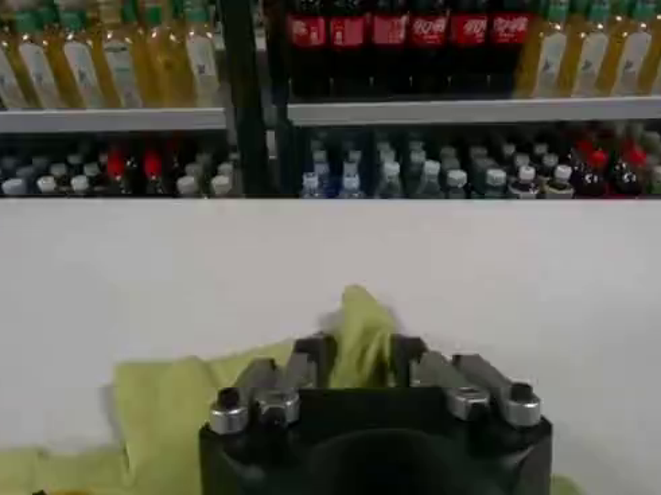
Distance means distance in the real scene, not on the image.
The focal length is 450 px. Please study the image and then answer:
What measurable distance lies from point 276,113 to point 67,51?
0.381 meters

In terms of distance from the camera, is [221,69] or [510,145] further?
[510,145]

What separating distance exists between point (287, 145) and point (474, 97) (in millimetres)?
353

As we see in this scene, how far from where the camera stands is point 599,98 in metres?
0.787

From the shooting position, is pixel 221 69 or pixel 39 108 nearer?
pixel 221 69

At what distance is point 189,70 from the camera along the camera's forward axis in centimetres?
82.1

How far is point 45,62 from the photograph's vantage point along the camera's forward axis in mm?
807

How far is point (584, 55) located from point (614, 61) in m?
0.059

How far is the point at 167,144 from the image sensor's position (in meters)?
0.912

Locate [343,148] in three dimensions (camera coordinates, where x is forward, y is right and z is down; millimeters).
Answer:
(912, 28, -201)

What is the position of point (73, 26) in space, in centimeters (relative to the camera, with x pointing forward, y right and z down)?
(78.6, -44.1, -38.0)

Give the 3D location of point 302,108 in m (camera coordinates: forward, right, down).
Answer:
(0.806, -0.050, -0.249)

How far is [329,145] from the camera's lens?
93.3 cm

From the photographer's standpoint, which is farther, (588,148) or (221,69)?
(588,148)

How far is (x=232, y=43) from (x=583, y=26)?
602 millimetres

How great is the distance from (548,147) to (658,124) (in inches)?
10.56

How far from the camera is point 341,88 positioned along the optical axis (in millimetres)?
815

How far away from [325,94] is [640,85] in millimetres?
581

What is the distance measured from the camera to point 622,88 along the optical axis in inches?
30.92

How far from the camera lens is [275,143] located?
79.5 centimetres

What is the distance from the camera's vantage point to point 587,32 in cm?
76.7
